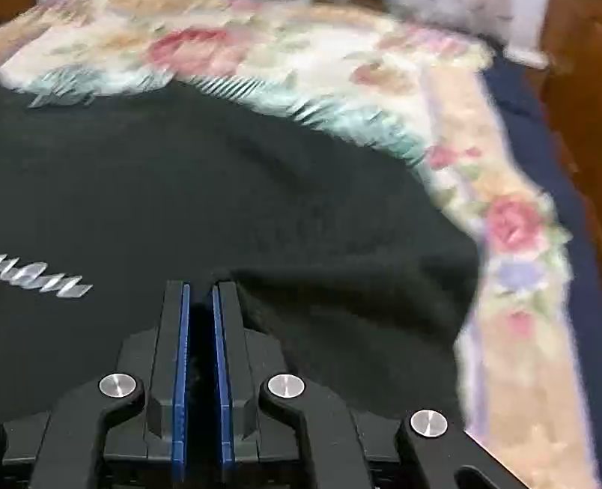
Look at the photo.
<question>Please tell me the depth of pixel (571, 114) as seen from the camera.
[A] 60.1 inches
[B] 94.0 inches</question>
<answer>A</answer>
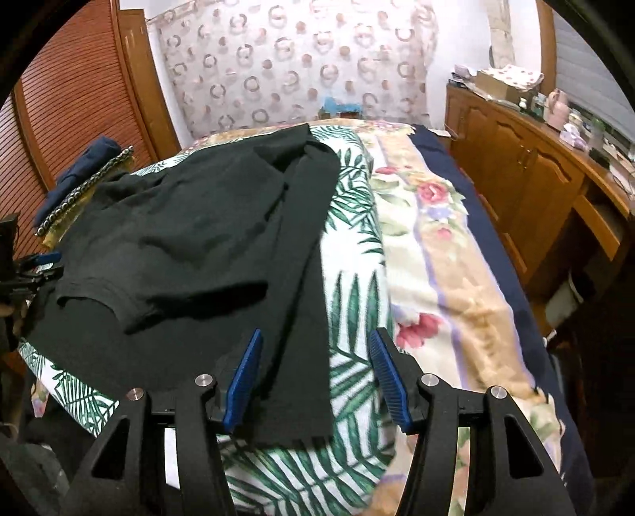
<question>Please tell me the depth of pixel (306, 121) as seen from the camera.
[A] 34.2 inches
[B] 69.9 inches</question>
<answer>B</answer>
